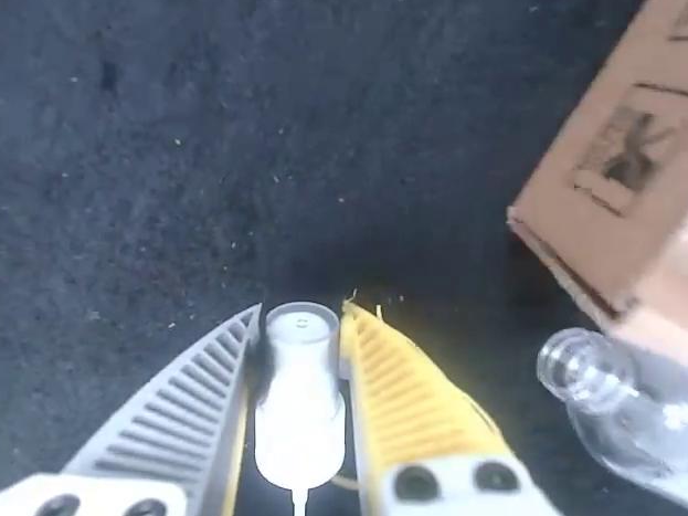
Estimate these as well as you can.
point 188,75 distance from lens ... 11.6 centimeters.
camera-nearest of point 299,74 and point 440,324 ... Point 299,74.
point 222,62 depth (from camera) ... 11.5 centimeters.
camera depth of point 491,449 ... 8.5 centimeters.
